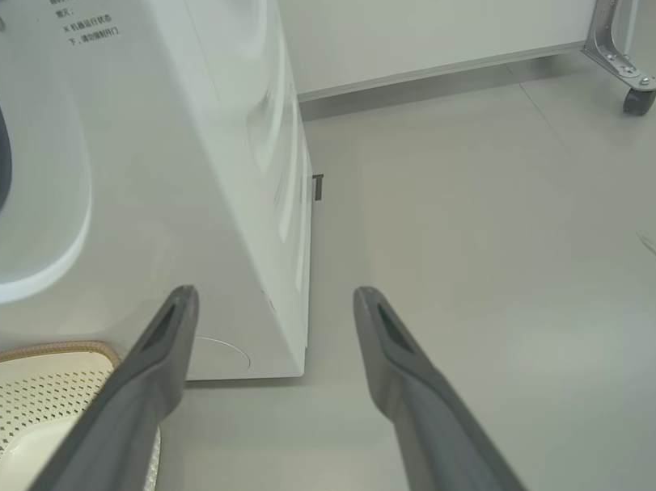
Operator: Can you tell me whether the surface at <260, 72> or the surface at <10, 219> is closer to the camera?
Robot: surface at <10, 219>
Operator: For this image, determine the depth of the surface at <113, 165>. (Unit: mm) Roughly is fine. Digits only.
Robot: 260
Operator: Say the depth of the surface at <160, 371>. (Unit: mm) Roughly is fine. Digits only.
Robot: 76
